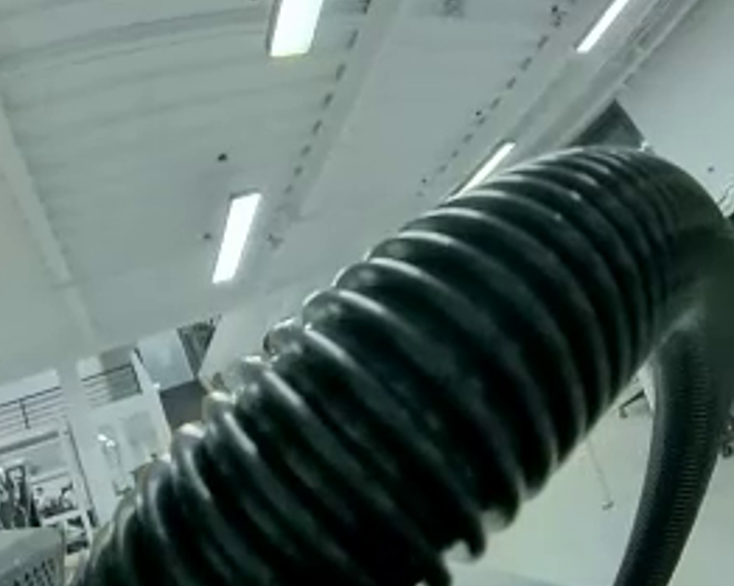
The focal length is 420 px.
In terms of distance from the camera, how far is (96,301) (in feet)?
11.188

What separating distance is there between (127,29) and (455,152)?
3732 mm

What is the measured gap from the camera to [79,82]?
5.216ft

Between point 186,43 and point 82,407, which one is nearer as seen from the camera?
point 186,43

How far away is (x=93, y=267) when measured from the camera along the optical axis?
2.949 meters

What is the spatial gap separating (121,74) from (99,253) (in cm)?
165.1

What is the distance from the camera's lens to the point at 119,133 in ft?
6.604

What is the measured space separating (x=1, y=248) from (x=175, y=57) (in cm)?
174.4

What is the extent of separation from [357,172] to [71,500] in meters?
4.235

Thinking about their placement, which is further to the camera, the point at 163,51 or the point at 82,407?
the point at 82,407

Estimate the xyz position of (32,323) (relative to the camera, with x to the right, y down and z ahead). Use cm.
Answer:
(-301.1, 25.7, 306.1)

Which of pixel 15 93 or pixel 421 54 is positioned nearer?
pixel 15 93

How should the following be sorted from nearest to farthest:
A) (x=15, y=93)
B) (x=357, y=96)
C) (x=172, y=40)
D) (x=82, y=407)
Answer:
(x=15, y=93) < (x=172, y=40) < (x=357, y=96) < (x=82, y=407)

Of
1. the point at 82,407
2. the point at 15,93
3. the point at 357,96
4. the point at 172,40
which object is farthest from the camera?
the point at 82,407

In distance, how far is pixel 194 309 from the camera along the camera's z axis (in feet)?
15.774

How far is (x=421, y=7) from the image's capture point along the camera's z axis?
2524mm

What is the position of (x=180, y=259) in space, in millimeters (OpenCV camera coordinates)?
(-1648, -331, 3617)

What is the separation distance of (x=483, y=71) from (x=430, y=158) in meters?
1.121

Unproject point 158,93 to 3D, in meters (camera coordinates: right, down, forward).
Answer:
(-1.008, -1.090, 1.961)

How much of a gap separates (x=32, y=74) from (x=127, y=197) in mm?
1192

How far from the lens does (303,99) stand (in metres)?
2.733

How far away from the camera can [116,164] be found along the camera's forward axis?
2.185 m

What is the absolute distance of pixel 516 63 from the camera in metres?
3.712
